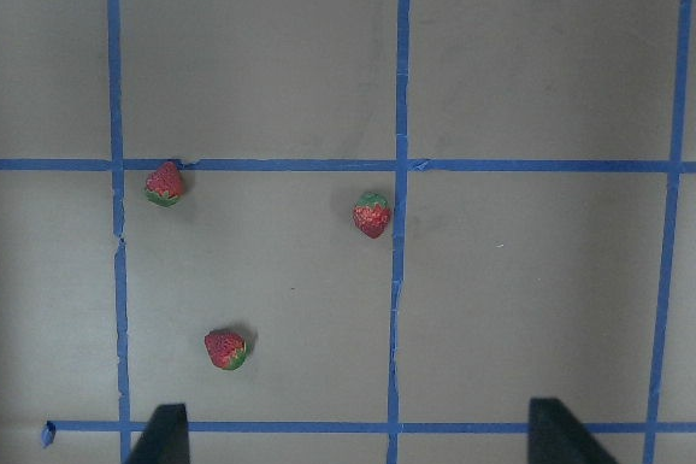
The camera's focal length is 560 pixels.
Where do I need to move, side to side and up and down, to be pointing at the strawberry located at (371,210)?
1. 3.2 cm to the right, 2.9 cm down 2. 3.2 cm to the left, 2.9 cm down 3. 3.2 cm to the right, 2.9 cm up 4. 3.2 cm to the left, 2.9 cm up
3. 3.2 cm to the right, 2.9 cm up
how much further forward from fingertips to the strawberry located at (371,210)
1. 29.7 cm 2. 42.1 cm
1. 29.7 cm
